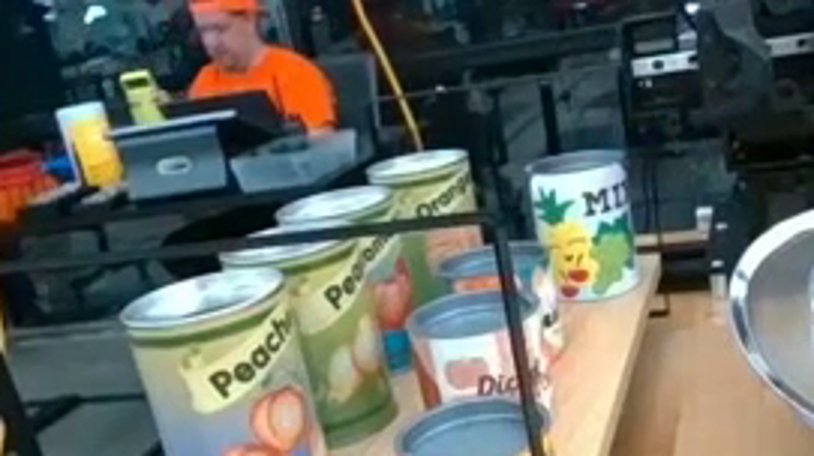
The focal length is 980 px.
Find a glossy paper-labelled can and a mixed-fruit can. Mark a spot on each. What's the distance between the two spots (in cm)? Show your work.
Glossy paper-labelled can: at (211, 328), depth ≈ 37.7 cm
Mixed-fruit can: at (464, 451), depth ≈ 37.8 cm
Difference across the image ≈ 10.9 cm
Depth difference = 37.8 − 37.7 = 0.1 cm
Distance = √(difference across the image² + depth difference²) = √(10.9² + 0.1²) = 10.9 cm
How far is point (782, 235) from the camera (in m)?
0.518
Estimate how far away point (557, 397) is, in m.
0.491
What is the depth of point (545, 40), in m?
3.108
